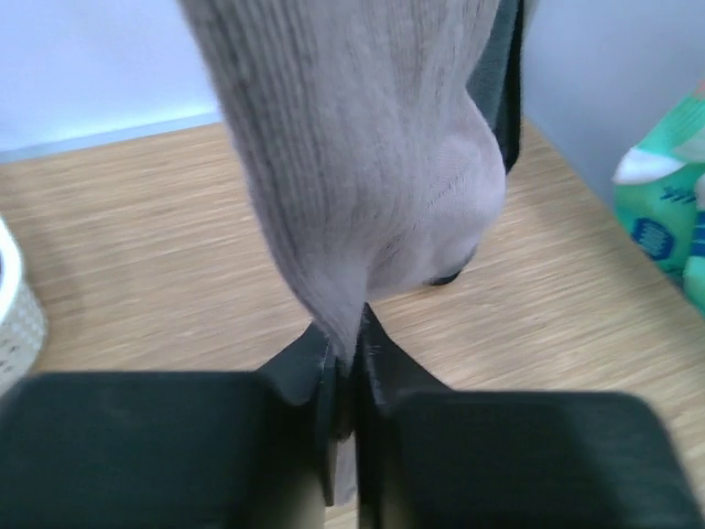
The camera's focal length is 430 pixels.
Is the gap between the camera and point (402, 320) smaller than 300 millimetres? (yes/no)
No.
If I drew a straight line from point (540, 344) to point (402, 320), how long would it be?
Roughly 118 millimetres.
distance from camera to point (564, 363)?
Roughly 354 millimetres.
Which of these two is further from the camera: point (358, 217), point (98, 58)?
Point (98, 58).
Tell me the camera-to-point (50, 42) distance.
Roughly 415 millimetres.
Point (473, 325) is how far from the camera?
Roughly 370 millimetres.
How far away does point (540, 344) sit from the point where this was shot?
Roughly 363 millimetres.
